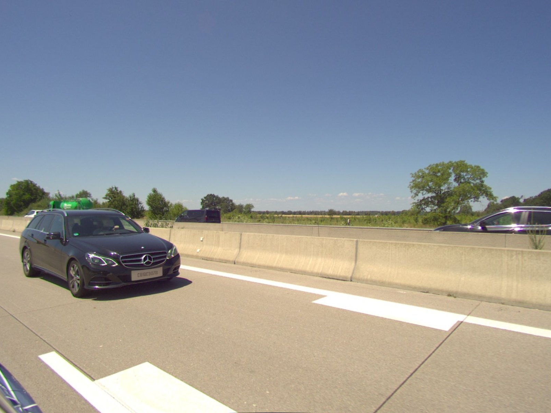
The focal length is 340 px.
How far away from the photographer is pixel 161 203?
57.0 metres

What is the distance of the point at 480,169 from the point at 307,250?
179 ft

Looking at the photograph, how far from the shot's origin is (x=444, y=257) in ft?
19.6

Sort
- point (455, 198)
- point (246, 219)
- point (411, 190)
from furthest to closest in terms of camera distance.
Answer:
point (411, 190) > point (455, 198) > point (246, 219)

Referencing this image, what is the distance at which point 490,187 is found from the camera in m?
52.9

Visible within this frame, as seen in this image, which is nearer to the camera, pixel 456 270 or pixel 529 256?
pixel 529 256

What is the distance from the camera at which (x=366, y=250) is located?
22.9ft

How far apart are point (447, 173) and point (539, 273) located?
55.1 m

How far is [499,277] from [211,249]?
23.4ft

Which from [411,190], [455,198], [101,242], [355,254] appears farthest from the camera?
[411,190]

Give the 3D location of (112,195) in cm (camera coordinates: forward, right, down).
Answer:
(7690, -3657, -238)

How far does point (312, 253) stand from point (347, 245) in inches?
35.7

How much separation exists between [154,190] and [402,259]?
5542 centimetres

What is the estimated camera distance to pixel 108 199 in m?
77.2

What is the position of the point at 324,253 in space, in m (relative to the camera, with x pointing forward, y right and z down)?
(7.58, 1.08, 1.01)

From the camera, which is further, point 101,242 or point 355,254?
point 101,242

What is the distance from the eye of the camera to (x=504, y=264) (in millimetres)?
5435

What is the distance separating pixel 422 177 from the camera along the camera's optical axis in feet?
187

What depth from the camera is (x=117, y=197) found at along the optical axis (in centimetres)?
7662

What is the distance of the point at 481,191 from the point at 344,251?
56.8 meters

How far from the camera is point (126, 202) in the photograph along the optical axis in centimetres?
6633

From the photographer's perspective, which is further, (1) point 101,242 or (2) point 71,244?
(1) point 101,242

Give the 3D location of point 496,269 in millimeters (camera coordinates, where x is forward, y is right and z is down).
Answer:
(5487, 3521, 983)
